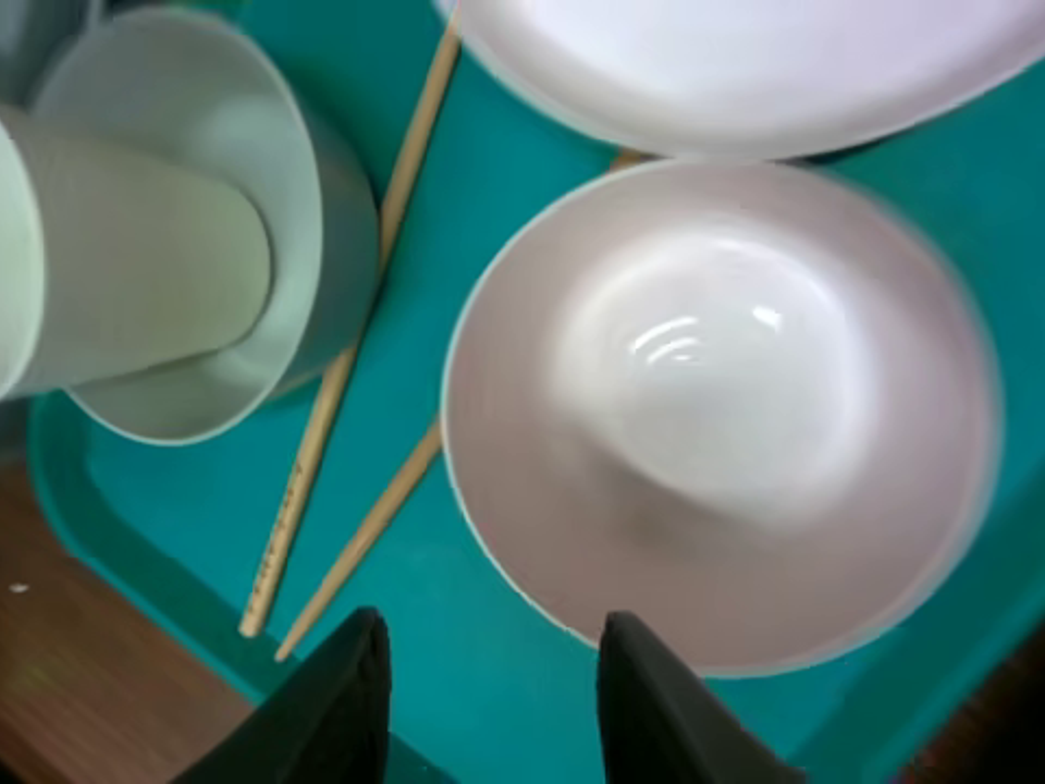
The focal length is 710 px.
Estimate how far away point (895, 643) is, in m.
0.196
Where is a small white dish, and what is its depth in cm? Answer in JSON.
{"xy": [726, 403], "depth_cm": 18.9}
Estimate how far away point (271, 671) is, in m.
0.257
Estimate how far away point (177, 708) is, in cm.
29.1
